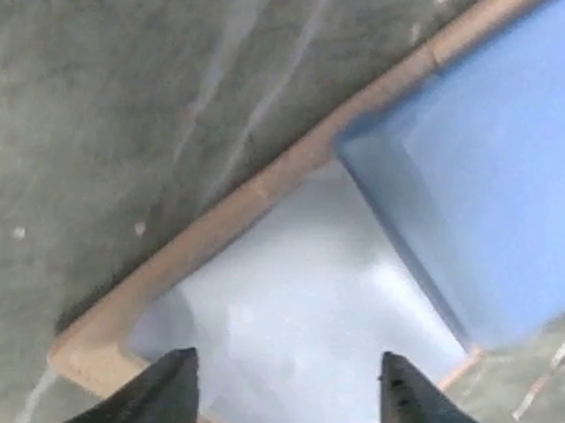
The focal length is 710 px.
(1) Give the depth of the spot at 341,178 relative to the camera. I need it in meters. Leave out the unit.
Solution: 0.153
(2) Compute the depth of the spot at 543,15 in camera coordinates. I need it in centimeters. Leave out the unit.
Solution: 14.0
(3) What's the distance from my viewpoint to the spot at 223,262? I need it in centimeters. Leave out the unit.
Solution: 15.1
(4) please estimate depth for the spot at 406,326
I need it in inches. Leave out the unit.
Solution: 6.9
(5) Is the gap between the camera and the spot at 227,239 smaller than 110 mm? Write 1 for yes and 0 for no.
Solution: 0
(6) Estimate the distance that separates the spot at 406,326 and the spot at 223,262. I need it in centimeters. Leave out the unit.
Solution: 5.4
